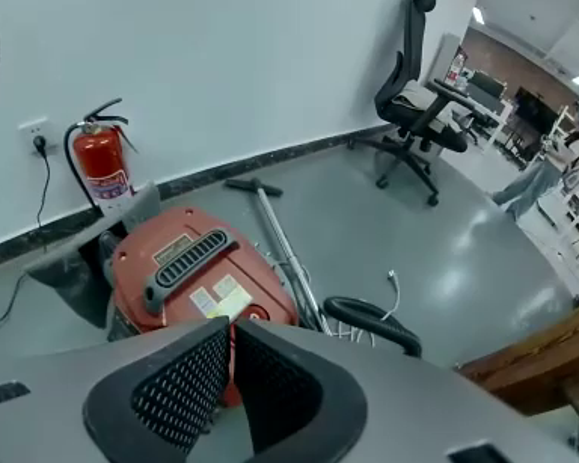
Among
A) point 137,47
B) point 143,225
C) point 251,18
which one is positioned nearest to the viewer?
point 143,225

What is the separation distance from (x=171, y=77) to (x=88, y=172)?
1.225 feet

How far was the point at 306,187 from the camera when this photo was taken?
45.51 inches

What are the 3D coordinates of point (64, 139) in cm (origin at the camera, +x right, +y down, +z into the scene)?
(-61.1, -24.9, 40.0)

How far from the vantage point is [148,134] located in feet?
1.96

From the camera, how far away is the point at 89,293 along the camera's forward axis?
0.988 ft

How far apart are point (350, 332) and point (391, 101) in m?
1.15

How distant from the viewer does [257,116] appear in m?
0.87

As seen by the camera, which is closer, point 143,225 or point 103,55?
point 143,225

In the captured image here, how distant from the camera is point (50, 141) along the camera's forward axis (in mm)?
371

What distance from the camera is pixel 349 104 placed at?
1.29 meters

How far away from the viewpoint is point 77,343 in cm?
43.6

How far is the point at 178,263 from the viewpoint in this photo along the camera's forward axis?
0.24 meters

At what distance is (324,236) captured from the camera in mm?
987

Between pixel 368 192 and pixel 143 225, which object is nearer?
pixel 143 225

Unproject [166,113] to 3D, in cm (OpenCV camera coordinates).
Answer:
(-37.8, -37.6, 59.1)

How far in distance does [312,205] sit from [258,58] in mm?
671

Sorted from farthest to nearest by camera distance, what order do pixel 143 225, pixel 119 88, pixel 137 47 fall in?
pixel 119 88, pixel 137 47, pixel 143 225

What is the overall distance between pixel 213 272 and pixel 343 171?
1.22 m

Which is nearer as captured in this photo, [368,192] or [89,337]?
[89,337]

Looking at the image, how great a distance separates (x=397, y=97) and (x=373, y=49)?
1.005ft

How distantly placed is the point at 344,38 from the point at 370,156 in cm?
85.6

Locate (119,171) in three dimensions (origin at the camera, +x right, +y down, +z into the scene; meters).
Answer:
(-0.459, -0.162, 0.495)
